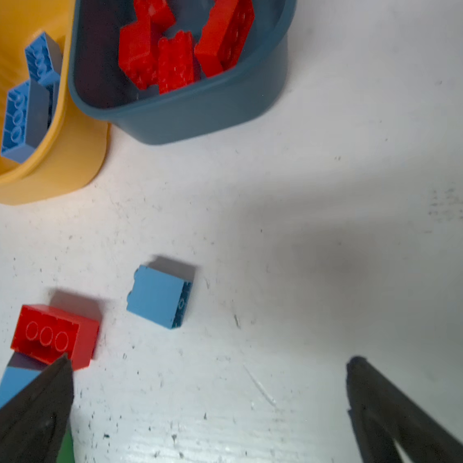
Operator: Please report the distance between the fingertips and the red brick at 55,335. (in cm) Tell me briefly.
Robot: 16.6 centimetres, roughly.
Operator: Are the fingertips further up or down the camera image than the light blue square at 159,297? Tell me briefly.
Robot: The fingertips are further down in the camera image.
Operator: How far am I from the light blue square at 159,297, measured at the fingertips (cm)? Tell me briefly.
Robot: 10.2 centimetres in a straight line.
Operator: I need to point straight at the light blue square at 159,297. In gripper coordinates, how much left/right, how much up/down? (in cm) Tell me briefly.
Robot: You'd move 3.3 centimetres left and 4.7 centimetres down.
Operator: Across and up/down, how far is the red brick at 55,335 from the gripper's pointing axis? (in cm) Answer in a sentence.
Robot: It's 11.5 centimetres left and 8.2 centimetres down in the gripper's frame.
